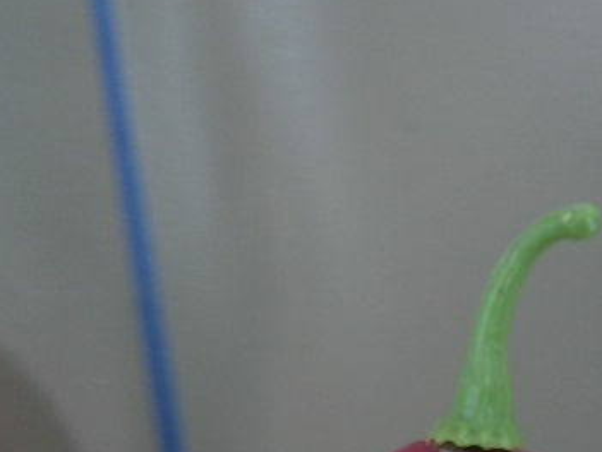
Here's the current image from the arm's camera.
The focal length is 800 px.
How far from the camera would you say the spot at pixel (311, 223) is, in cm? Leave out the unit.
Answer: 32.0
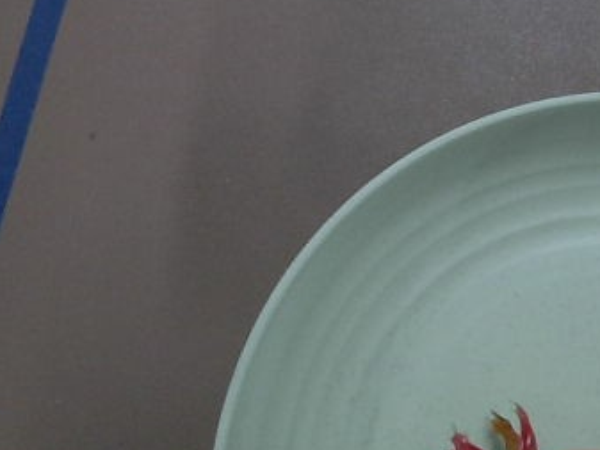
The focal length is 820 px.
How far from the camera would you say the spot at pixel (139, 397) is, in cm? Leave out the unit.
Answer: 25.7
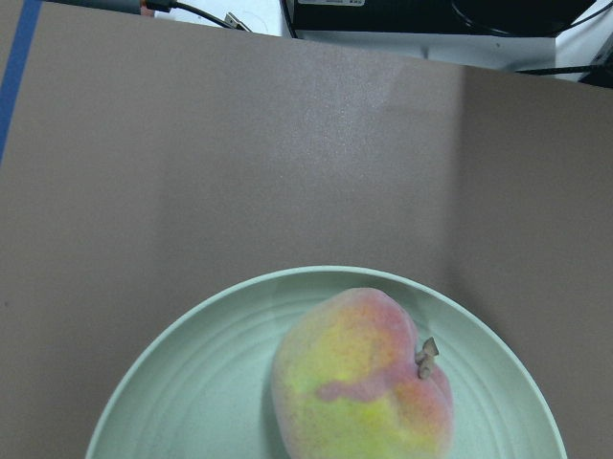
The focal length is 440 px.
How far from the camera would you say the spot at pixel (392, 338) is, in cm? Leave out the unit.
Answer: 17.2
